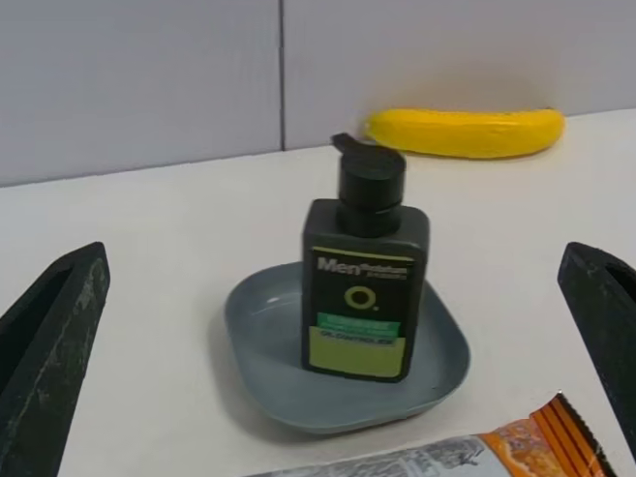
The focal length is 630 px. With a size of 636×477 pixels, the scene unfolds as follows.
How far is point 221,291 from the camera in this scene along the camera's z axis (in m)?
0.427

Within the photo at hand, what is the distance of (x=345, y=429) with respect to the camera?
32.4cm

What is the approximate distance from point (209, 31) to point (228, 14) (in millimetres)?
21

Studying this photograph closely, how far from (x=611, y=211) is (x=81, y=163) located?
1.464 ft

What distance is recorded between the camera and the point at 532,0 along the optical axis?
1.858ft

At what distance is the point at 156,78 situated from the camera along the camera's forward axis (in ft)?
1.702

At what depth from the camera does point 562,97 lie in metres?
0.637

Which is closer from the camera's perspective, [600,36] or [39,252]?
[39,252]

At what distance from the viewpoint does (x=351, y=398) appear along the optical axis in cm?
34.9

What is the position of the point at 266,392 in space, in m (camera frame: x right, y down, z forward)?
(-0.030, 0.088, 0.350)

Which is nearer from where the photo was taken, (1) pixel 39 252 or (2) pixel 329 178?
(1) pixel 39 252

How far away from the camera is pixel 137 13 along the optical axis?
0.485m

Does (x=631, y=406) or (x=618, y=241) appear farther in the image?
(x=618, y=241)

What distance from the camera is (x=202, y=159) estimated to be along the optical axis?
57.3 centimetres

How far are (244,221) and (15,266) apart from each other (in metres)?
0.175

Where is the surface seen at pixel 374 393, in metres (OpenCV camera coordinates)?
(0.031, 0.088, 0.352)

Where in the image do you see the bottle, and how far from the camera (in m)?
(363, 295), 0.321 m

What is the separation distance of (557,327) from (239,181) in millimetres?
284
